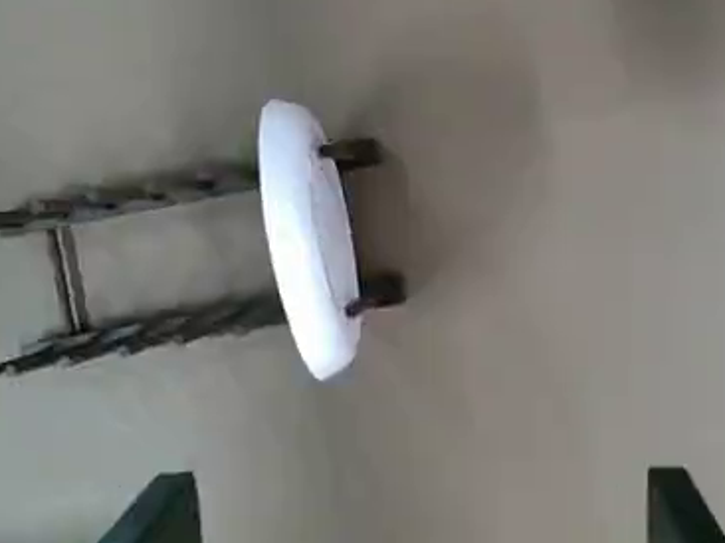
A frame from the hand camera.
Operator: Report the plate at x=308, y=238's offset above or below the gripper's aim line in the end effector's frame. In cm, please.
Robot: Up 0.5cm
Operator: How far must the jaws travel forward to reach the level of the plate at x=308, y=238?
Options: 2.7cm | 12.6cm | 27.0cm | 5.9cm
Robot: 27.0cm
Operator: How far do I need to slide sideways to line up with the plate at x=308, y=238?
Options: left 8.3cm | right 8.3cm
Robot: left 8.3cm
